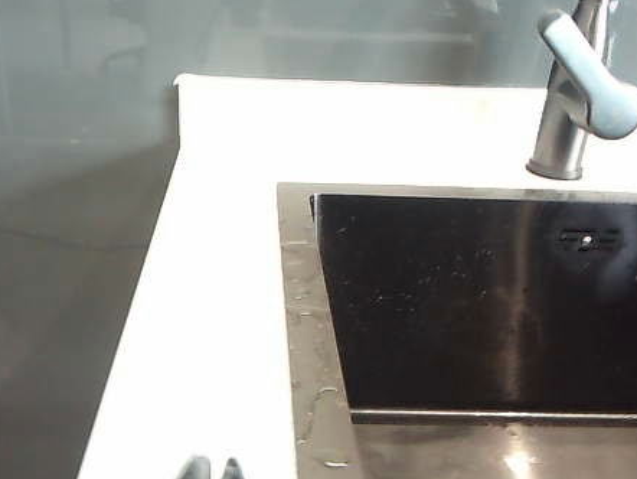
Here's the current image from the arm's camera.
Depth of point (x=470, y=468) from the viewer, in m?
0.506 metres
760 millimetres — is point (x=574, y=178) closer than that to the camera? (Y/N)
Y
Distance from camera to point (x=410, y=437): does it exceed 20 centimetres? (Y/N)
Y
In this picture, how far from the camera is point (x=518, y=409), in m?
0.564 metres
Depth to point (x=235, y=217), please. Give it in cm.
44.1 centimetres
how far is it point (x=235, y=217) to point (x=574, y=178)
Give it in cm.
30.1 centimetres
